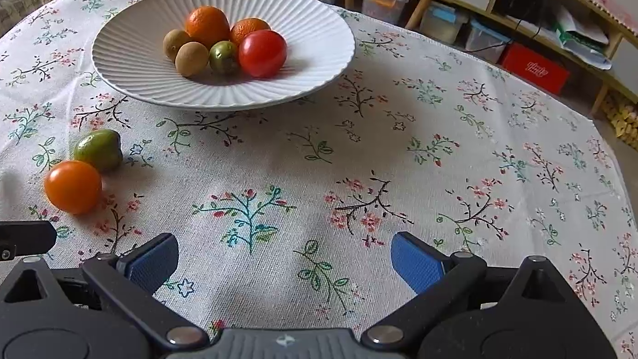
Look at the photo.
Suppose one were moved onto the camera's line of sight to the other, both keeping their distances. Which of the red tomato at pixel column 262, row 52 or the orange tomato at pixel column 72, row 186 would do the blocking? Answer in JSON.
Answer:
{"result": "the orange tomato"}
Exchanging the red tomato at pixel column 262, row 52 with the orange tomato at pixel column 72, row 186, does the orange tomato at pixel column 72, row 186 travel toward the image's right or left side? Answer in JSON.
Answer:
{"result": "right"}
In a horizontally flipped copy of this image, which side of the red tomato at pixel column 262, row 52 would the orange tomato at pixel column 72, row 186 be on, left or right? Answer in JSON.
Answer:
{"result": "right"}
